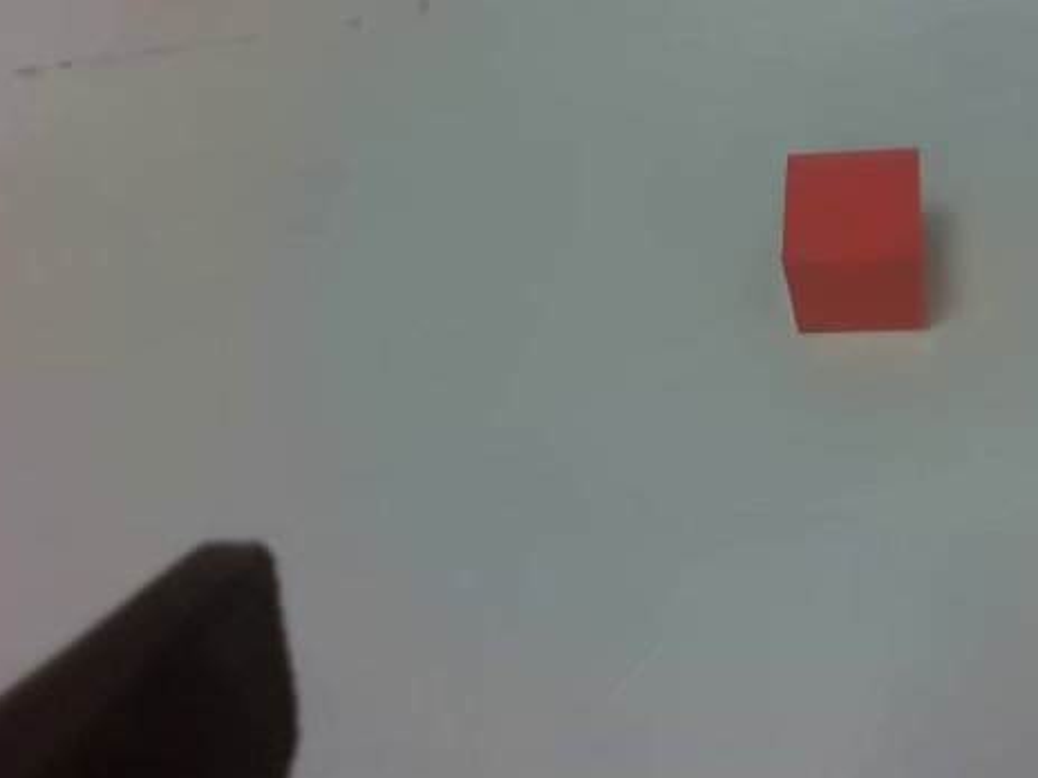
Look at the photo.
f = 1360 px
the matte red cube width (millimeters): 41
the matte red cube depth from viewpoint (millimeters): 396
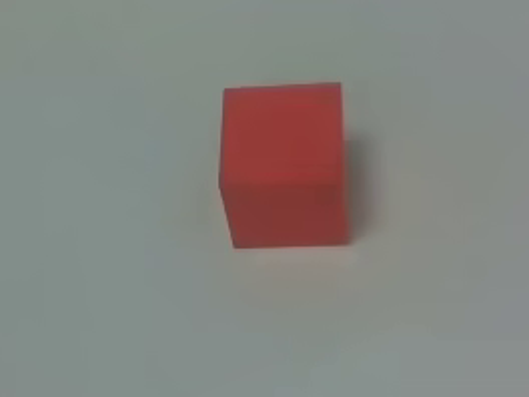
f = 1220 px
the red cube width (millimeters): 41
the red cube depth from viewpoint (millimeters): 396
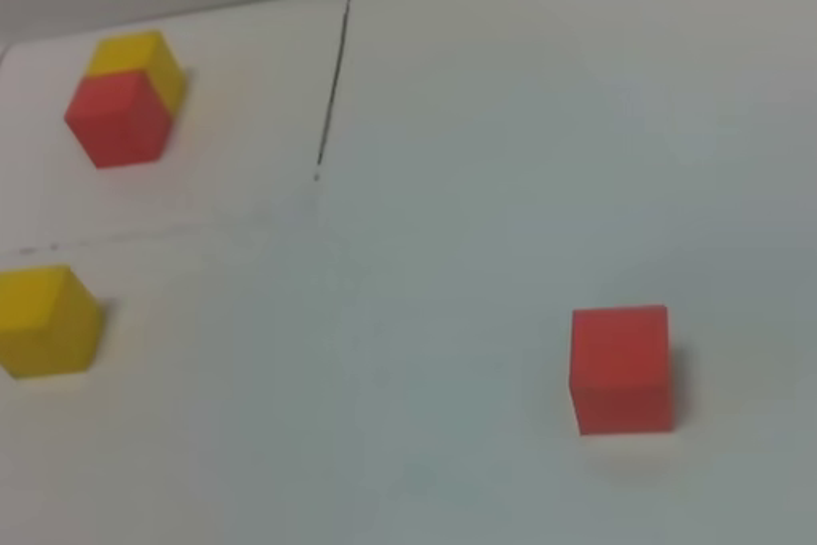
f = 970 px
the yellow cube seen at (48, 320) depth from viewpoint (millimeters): 472
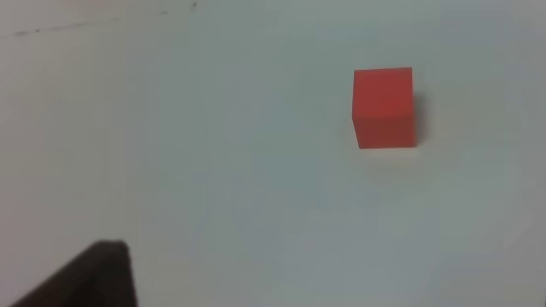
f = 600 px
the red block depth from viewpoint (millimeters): 395
